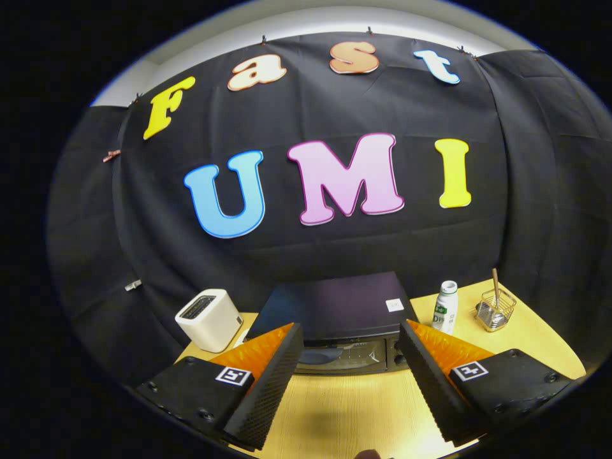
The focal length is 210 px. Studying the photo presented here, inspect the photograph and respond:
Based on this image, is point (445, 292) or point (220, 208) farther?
point (220, 208)

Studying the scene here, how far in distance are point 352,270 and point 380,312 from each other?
1.419ft

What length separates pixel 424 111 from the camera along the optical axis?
61.1cm

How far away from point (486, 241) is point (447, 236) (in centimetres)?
24.0

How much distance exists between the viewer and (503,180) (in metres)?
0.613

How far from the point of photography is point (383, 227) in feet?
2.397

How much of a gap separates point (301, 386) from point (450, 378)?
1.479 ft

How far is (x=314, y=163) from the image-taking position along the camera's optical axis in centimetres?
70.9

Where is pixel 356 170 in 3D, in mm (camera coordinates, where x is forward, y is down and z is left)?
(697, -242, -171)

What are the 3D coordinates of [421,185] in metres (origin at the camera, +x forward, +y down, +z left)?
(0.680, -0.195, -0.423)

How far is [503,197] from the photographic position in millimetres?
628

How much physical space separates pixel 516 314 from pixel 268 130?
3.559 ft

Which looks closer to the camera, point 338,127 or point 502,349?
point 502,349

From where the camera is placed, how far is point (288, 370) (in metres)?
0.098

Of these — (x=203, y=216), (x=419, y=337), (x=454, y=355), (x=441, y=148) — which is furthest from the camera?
(x=203, y=216)

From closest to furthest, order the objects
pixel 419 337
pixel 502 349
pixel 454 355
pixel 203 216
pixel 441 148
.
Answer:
1. pixel 454 355
2. pixel 419 337
3. pixel 502 349
4. pixel 441 148
5. pixel 203 216

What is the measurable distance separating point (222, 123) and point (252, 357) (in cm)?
90.7

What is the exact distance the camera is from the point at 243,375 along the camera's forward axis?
6.7 cm

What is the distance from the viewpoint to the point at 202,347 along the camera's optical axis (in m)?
0.512

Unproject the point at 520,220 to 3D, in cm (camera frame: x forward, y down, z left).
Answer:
(56.4, -6.6, -94.6)

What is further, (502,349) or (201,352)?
(201,352)

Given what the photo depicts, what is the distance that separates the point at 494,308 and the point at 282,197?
0.778 metres

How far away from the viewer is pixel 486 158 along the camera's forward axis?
1.993 ft
